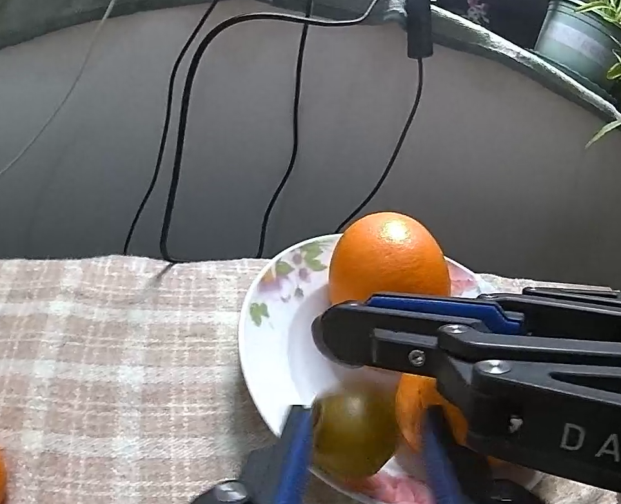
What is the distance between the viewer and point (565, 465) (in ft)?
0.167

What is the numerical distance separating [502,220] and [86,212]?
1.543 ft

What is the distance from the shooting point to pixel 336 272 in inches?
7.81

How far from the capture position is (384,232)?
192 mm

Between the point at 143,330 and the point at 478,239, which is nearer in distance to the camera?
the point at 143,330

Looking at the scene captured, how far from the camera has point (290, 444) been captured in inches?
3.66

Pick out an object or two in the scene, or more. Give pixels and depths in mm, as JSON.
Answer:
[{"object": "greenish-brown round fruit", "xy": [356, 435], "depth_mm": 101}]

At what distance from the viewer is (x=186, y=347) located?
0.193 meters

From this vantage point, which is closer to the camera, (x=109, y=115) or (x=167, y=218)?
(x=167, y=218)

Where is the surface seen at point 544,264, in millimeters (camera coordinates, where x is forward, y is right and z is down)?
(523, 349, 9)

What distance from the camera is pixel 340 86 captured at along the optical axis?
1.079 ft

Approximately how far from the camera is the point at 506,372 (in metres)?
0.067

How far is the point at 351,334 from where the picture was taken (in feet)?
0.410

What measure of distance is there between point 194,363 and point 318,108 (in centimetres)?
24.6

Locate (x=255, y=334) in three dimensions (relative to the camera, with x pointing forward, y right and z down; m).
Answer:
(0.173, -0.025, 0.036)

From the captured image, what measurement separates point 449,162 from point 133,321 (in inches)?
13.23

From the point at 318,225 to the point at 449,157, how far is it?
15.5 cm
